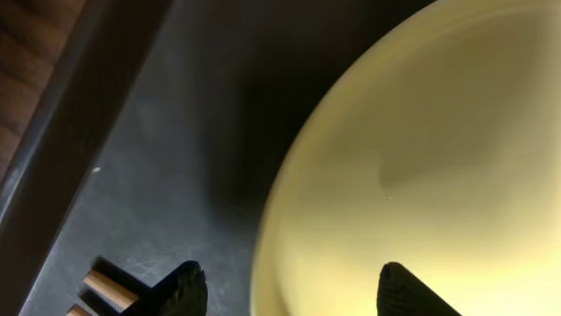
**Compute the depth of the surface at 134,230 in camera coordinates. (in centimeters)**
12.1 centimeters.

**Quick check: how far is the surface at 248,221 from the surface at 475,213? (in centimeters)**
8.0 centimeters.

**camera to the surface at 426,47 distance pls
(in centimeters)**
11.4 centimeters.

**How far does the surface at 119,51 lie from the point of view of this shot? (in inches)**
4.3 inches.

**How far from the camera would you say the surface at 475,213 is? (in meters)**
0.130 meters.

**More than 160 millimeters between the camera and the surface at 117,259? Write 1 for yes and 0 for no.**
0

